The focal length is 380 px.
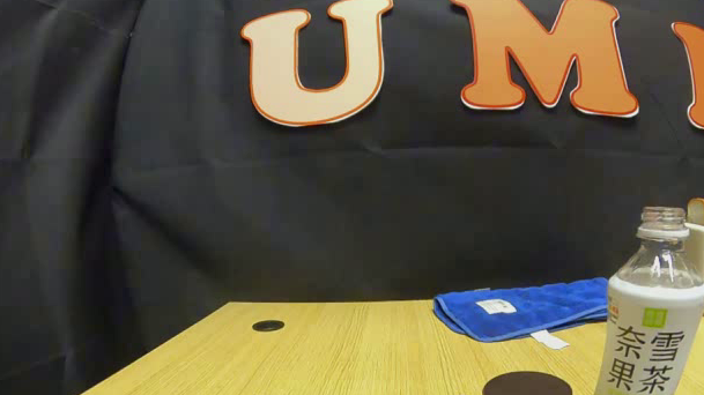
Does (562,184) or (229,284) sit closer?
(562,184)

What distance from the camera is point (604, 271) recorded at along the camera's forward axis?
64.2cm

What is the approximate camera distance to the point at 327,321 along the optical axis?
0.606 m

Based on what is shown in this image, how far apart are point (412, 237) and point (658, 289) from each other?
0.567 metres

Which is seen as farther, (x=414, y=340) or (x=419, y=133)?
(x=419, y=133)

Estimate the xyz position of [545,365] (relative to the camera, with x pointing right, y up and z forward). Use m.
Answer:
(0.238, -0.226, 0.364)

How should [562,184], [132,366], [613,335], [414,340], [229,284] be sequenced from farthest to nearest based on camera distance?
[229,284] → [562,184] → [414,340] → [132,366] → [613,335]

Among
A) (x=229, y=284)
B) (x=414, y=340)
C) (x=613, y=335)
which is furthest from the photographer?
(x=229, y=284)

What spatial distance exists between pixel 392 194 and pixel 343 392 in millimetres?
431

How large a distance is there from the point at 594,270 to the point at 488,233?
0.266 metres

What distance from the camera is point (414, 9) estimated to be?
0.673 metres

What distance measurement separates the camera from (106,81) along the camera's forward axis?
0.710 meters

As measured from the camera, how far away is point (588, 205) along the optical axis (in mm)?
639

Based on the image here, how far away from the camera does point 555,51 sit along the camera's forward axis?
0.614 m

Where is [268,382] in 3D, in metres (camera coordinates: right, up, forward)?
(-0.100, -0.241, 0.372)

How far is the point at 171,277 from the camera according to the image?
0.726m

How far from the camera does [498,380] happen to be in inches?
13.57

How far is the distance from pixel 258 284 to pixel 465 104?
0.578 metres

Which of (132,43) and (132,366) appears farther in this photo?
(132,43)

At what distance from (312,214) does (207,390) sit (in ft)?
1.420

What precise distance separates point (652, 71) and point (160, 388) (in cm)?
110.1

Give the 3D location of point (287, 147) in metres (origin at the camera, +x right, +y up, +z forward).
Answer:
(-0.127, 0.115, 0.718)

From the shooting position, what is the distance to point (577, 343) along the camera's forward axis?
417 millimetres
